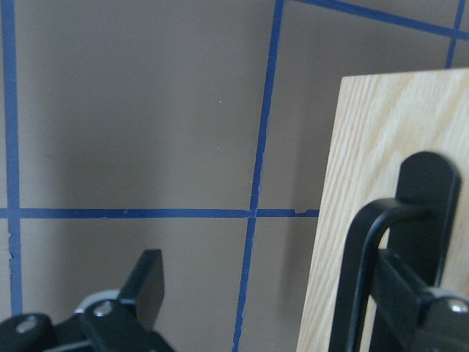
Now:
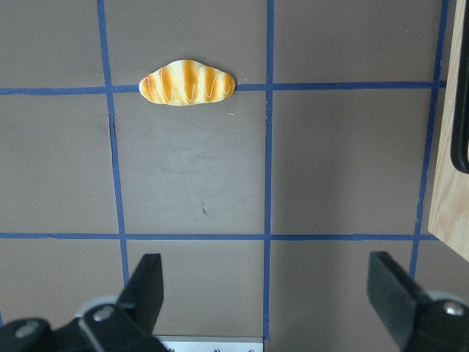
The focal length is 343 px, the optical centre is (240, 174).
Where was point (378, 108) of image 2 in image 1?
[182, 242]
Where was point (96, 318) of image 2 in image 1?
on the gripper
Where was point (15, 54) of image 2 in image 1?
out of view
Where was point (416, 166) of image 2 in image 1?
[230, 308]
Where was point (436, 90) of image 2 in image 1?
[253, 220]
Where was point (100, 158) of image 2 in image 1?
out of view
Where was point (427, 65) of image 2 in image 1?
[243, 191]
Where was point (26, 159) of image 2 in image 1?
out of view
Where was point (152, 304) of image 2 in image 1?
on the gripper
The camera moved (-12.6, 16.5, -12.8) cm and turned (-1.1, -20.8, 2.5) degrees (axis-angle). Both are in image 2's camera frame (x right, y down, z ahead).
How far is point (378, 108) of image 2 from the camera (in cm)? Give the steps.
Match in image 1: (182, 242)
Lens distortion: small
Corrected for the turn = (182, 242) rotated by (1.1, 20.8, -2.5) degrees = (311, 235)
Shift in y = 235 - 108 = 127 px
Pixels from centre = 235 - 174 = 61 px
Depth = (focal length * move down - pixels from centre * move ahead) / shift = (343 * 16.5 - 61 * (-12.8)) / 127 = (5659.5 - (-780.8)) / 127 = 6440.3 / 127 = 50.7 cm
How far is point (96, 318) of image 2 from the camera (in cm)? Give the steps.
Match in image 1: it moves with the camera, so can't triangulate
Estimated depth ~ 9.4 cm
